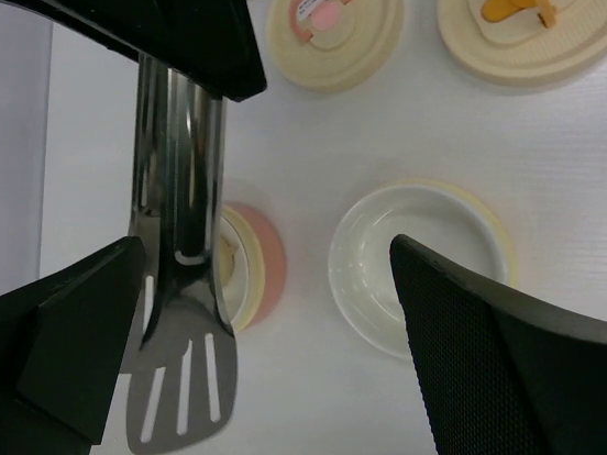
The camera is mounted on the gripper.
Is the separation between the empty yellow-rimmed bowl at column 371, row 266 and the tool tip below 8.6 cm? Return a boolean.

false

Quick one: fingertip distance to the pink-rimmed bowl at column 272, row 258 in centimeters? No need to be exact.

approximately 21 cm

